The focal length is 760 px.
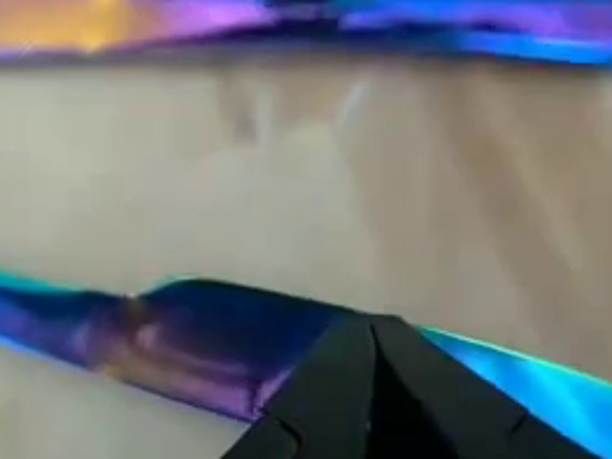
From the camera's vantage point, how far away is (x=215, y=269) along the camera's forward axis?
0.16m

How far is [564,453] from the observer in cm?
6.7

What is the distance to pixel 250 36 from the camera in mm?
172

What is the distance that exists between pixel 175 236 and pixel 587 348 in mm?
85

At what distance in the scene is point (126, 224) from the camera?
0.528 feet

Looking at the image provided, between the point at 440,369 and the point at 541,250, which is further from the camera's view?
the point at 541,250

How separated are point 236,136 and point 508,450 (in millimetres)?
112

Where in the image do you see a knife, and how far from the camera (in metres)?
(243, 17), 0.172 metres

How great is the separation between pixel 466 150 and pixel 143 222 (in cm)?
7.0

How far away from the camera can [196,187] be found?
162 mm

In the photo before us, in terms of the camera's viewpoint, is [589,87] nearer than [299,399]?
No

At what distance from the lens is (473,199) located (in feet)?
0.51

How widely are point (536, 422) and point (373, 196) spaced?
8.9 cm

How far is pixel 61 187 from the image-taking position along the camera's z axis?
165 millimetres

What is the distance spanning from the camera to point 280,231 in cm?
15.8

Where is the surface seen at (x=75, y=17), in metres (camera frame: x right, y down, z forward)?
(-0.054, -0.049, 0.176)

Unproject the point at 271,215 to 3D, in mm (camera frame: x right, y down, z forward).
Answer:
(-7, -3, 159)
